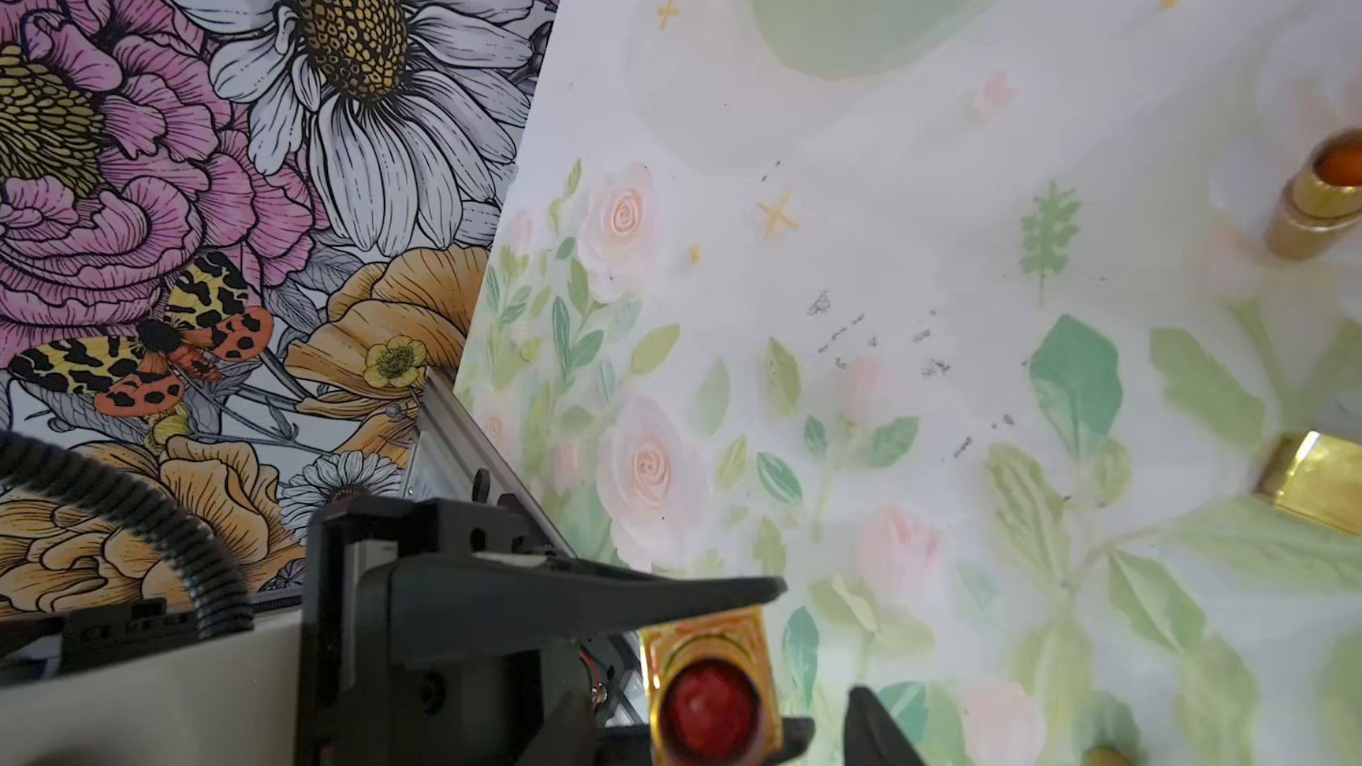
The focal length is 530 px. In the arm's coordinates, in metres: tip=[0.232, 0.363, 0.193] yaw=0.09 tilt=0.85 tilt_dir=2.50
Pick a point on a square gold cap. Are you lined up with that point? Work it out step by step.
Square gold cap: pixel (1339, 486)
Spot straight below the gripper: (743, 695)
Error right in the image ≈ 0.105 m
Error up in the image ≈ 0.034 m
Image right, in the arm's axes = (cos(yaw), sin(yaw)) = (cos(0.09), sin(0.09)) = (0.996, 0.090)
Image up, in the arm's axes = (-sin(yaw), cos(yaw)) = (-0.090, 0.996)
Move = error right × image right + error up × image up = 0.105 × (0.996, 0.090) + 0.034 × (-0.090, 0.996) = (0.102, 0.043) m
Goal = tip + move = (0.232, 0.363) + (0.102, 0.043) = (0.334, 0.406) m
Length of the move = √(0.102² + 0.043²) = 0.111 m
Lined up (within 0.02 m)? 0.111 ≥ 0.02, so no
